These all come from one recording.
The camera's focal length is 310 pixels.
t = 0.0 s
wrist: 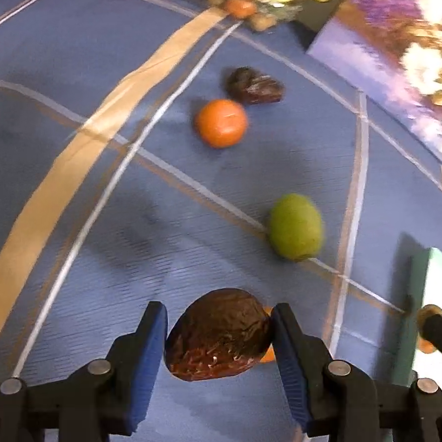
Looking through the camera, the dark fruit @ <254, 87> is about 0.25 m away.
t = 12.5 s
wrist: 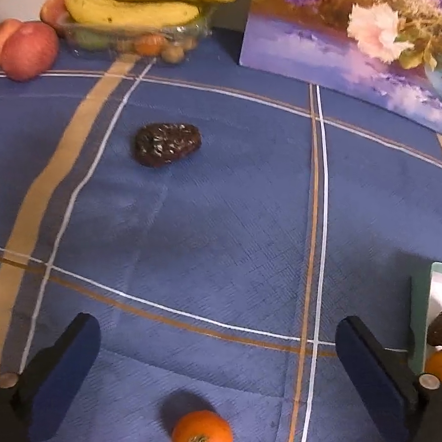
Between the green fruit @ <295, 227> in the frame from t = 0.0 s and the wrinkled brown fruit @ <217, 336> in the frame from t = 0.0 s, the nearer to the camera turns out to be the wrinkled brown fruit.
